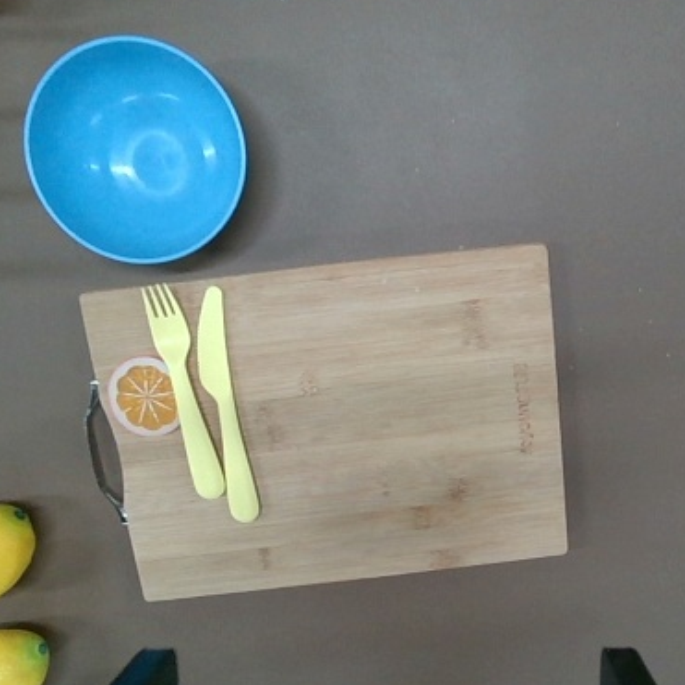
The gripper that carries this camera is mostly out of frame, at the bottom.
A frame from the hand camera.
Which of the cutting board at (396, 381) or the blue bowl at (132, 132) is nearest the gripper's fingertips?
Closest is the cutting board.
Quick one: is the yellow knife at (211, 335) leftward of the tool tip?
Yes
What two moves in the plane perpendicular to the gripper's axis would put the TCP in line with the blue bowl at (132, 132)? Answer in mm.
In the tool frame, pointing the fingers straight at the blue bowl at (132, 132) calls for a shift of 192 millimetres left and 208 millimetres up.
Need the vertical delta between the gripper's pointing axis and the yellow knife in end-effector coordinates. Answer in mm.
Offset is 74 millimetres up.
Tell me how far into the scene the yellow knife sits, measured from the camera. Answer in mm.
Somewhere near 502 millimetres.
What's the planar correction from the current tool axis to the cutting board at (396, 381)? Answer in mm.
The gripper should go 19 millimetres left and 40 millimetres up.
